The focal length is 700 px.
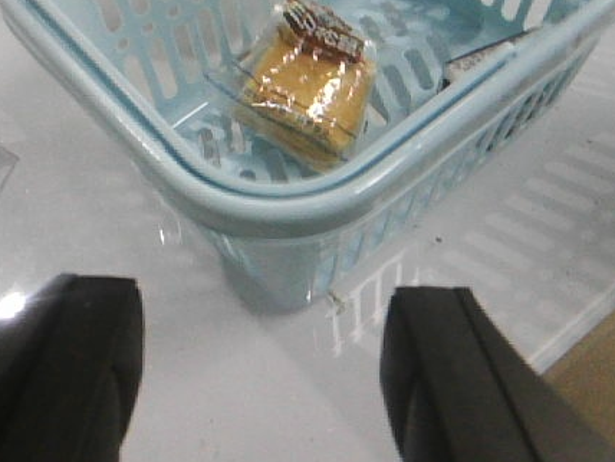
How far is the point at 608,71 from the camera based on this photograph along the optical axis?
503 mm

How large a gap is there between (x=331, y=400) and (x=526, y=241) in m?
0.15

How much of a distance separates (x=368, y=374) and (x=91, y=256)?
0.19 m

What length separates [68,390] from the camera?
8.6 centimetres

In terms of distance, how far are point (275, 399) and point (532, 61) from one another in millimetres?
230

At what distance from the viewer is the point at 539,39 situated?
0.28 metres

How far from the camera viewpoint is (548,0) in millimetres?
471

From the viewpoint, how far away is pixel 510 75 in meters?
0.27

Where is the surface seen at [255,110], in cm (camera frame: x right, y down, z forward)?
(-3.1, -7.2, 41.6)

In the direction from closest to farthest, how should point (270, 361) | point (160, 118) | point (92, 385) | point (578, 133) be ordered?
point (92, 385) → point (160, 118) → point (270, 361) → point (578, 133)

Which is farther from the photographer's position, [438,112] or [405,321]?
[438,112]

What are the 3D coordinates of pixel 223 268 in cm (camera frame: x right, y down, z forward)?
(-5.2, 2.3, 44.0)

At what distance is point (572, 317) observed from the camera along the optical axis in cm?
42.4

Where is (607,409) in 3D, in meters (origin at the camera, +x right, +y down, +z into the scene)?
(0.472, 0.278, 1.183)

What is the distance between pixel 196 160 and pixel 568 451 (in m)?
0.19

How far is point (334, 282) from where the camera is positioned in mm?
415

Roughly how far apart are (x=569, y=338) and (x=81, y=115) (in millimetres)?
351

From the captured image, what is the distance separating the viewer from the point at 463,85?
0.888 ft

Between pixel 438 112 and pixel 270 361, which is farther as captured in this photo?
pixel 270 361

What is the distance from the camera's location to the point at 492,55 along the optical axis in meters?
0.28

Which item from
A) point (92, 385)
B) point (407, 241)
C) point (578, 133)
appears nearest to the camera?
point (92, 385)

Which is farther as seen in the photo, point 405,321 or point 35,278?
point 35,278

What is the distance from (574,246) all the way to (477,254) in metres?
0.06
